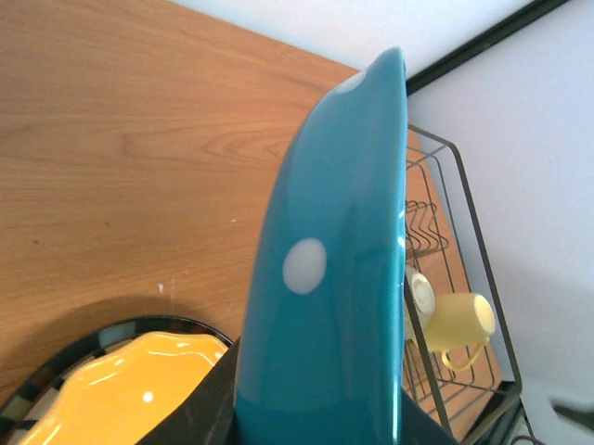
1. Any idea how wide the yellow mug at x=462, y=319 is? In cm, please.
Somewhere near 8.6 centimetres.
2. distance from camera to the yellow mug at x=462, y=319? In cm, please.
It's about 48.9 centimetres away.
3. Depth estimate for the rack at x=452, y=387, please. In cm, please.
It's roughly 62.0 centimetres from the lens.
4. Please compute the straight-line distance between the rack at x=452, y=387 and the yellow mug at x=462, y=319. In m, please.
My estimate is 0.206 metres.
